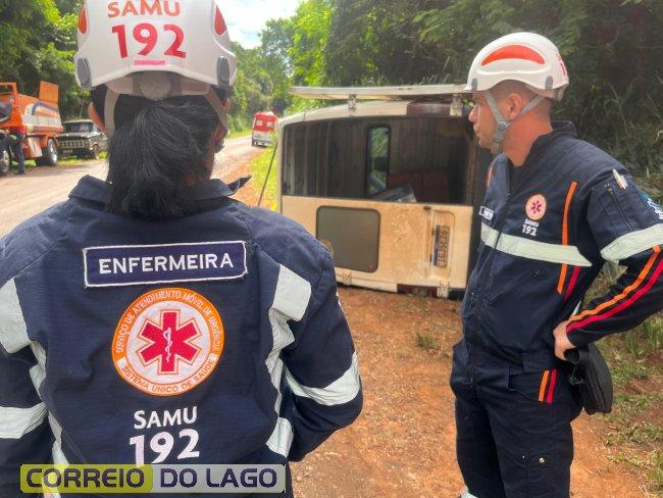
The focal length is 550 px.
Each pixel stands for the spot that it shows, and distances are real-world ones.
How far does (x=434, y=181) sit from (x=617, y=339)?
387 centimetres

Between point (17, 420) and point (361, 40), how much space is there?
30.3 feet

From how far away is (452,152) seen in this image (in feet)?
26.7

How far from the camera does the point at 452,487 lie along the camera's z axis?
3074 millimetres

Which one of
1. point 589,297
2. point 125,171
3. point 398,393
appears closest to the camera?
point 125,171

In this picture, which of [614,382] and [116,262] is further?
[614,382]

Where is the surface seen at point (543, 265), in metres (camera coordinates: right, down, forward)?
(0.80, 0.06, 2.08)

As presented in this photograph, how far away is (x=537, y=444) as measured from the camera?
83.8 inches

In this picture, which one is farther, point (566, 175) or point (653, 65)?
point (653, 65)

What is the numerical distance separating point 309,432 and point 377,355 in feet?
10.8

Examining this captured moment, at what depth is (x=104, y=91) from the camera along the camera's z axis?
4.52ft

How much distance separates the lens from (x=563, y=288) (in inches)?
81.3

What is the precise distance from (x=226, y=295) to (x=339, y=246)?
511 centimetres

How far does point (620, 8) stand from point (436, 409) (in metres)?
4.67

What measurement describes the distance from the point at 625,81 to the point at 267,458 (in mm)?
6421

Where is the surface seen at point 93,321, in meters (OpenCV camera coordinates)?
(-0.50, 0.15, 1.15)

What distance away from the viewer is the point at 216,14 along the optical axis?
1.44m

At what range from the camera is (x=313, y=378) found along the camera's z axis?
4.57 feet

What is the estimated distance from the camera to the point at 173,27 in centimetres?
130

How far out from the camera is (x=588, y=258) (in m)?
2.03

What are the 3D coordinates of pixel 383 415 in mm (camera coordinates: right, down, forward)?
(354, 1147, 3797)

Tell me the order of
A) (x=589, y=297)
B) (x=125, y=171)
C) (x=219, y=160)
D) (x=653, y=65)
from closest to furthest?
(x=125, y=171) → (x=219, y=160) → (x=589, y=297) → (x=653, y=65)

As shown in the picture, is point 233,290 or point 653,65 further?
point 653,65
